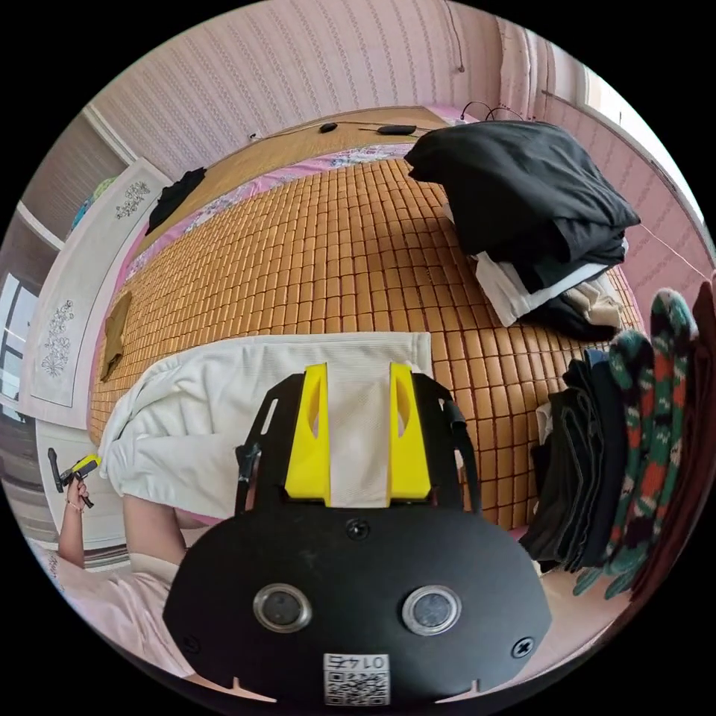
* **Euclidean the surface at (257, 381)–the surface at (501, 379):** 32.8 centimetres
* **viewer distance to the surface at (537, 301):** 18.4 centimetres
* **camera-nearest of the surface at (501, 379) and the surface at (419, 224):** the surface at (501, 379)
